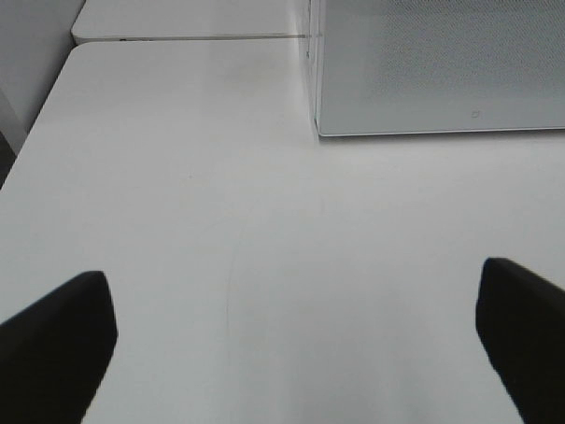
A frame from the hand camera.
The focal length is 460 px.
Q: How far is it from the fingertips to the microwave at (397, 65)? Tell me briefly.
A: Measured at the fingertips, my distance to the microwave at (397, 65) is 0.392 m.
